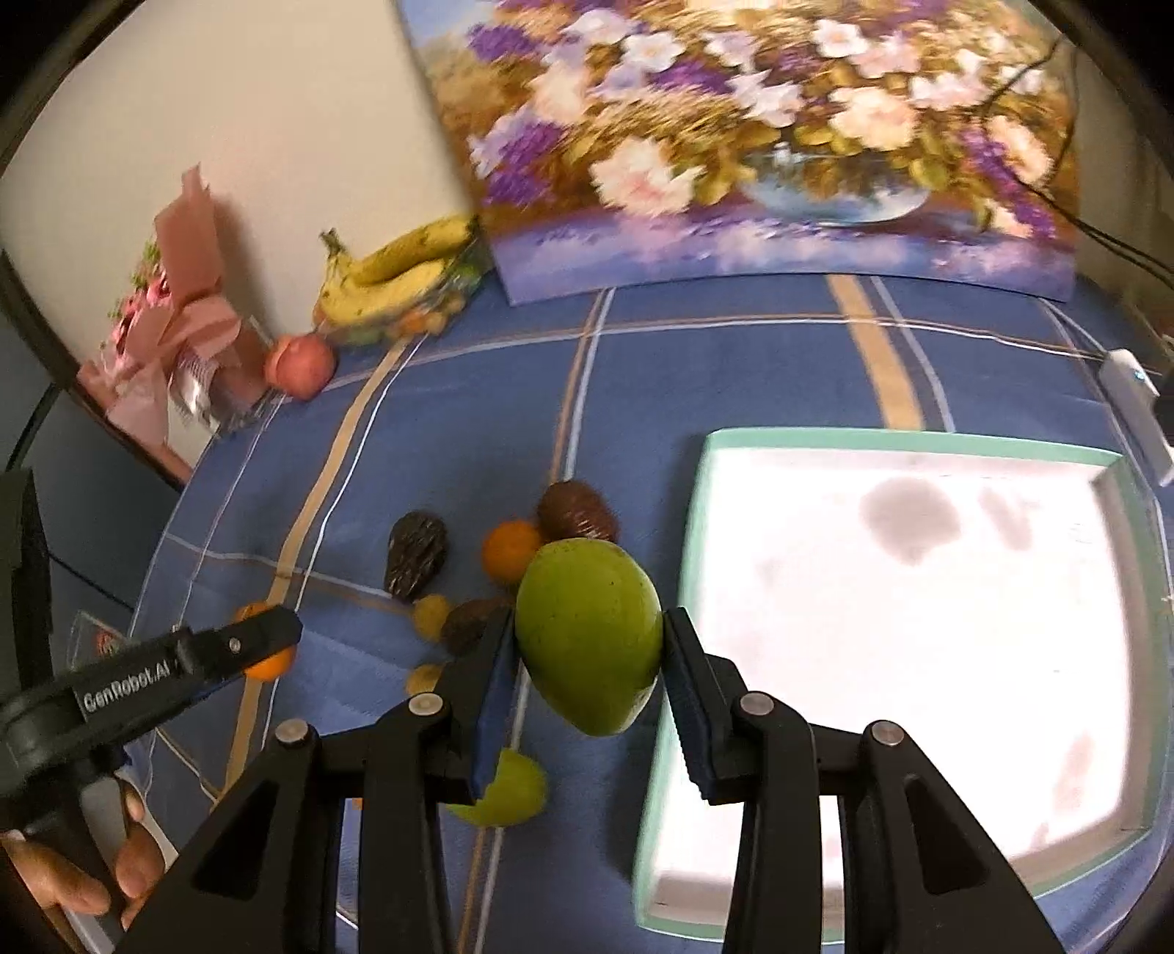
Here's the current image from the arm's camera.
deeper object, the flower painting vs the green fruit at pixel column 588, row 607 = flower painting
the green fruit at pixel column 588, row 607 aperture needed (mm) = 36
